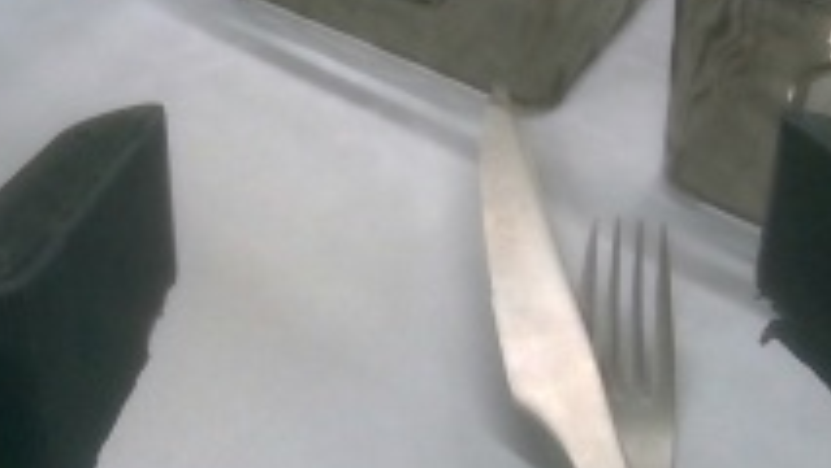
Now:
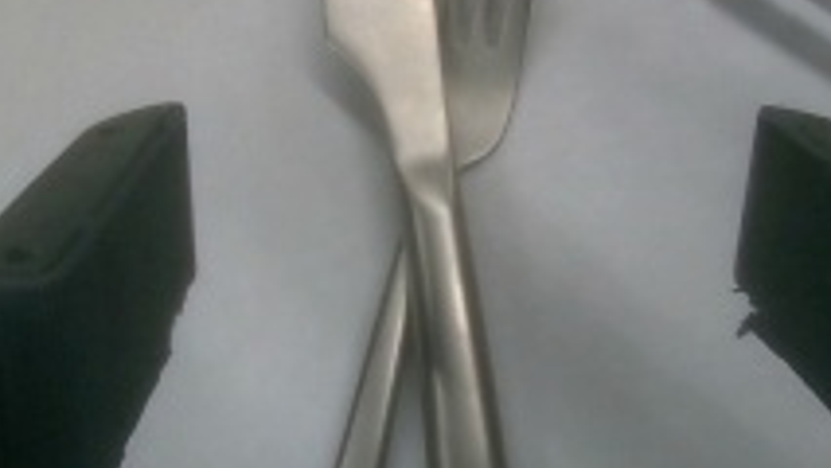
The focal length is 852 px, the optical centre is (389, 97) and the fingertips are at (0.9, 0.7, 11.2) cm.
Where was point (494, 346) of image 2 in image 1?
out of view
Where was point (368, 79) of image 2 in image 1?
[552, 433]
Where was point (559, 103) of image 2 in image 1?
[714, 444]
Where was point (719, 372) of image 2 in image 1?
out of view
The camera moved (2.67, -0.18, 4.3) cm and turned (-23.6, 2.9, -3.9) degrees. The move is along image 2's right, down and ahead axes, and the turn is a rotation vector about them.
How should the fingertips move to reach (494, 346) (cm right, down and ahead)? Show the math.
Match in image 1: out of view, so can't triangulate
Depth ≈ 14.6 cm
Right of the camera = (x - centre x) × depth / focal length = (494 - 389) × 14.6 / 852 = 1.8 cm
Down from the camera = (y - centre y) × depth / focal length = (346 - 97) × 14.6 / 852 = 4.3 cm
From the fingertips = (right, down, depth) - fingertips = (1.8, 4.3, 14.6) - (0.9, 0.7, 11.2) = (0.9, 3.6, 3.4) cm
Would the fingertips close on that exact spot? no
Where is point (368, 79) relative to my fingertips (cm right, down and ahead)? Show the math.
Match in image 1: (552, 433)
Lens distortion: small
Without the rotation = (552, 433) rotated by (23.6, -2.9, 3.9) degrees = (487, 73)
Disparity in x = 487 - 368 = 119 px
Pixels from centre = 487 - 389 = 98 px
Depth = (focal length × move right - pixels from centre × move ahead) / disparity = (852 × 2.67 - 98 × 4.3) / 119 = (2274.84 - 421.4) / 119 = 1853.44 / 119 = 15.6 cm
Right of the camera = (x - centre x) × depth / focal length = (368 - 389) × 15.6 / 852 = -0.4 cm
Down from the camera = (y - centre y) × depth / focal length = (79 - 97) × 15.6 / 852 = -0.3 cm
From the fingertips = (right, down, depth) - fingertips = (-0.4, -0.3, 15.6) - (0.9, 0.7, 11.2) = (-1.3, -1.0, 4.4) cm
Would the fingertips close on that exact spot? no
